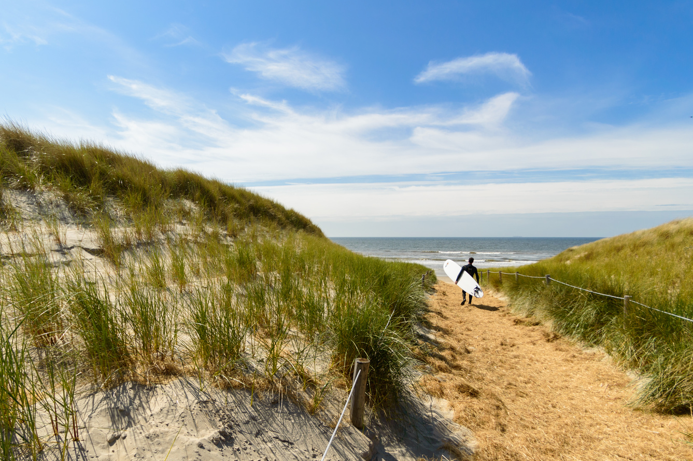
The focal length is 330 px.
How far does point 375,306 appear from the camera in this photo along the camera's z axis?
3.62m

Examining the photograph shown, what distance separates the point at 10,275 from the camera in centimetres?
268

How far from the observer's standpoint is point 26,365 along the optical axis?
211 centimetres

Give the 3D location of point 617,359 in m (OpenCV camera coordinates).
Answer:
(4.02, 1.96, 5.06)

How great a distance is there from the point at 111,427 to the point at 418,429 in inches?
100

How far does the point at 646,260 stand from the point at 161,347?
9.50 m

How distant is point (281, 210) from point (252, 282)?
10.1m

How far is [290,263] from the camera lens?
5360mm

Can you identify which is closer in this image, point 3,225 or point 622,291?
point 3,225

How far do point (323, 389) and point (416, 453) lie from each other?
980 mm

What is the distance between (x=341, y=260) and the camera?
22.6 feet

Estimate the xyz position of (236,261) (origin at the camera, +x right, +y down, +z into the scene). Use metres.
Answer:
(-1.78, 0.51, 5.04)

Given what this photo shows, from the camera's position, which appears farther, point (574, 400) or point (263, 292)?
point (574, 400)

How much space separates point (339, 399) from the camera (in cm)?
287

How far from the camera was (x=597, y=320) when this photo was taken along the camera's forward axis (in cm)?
621

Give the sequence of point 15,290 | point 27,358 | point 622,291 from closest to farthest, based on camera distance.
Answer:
point 27,358 < point 15,290 < point 622,291

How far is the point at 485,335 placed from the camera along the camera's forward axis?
7.23m

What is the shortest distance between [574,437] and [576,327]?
145 inches

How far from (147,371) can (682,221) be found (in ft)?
61.6

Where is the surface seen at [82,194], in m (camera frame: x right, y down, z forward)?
(-5.61, -0.73, 6.54)

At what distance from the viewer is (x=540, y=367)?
17.7ft

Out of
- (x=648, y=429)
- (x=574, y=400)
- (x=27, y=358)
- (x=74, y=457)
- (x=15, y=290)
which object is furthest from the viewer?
(x=574, y=400)
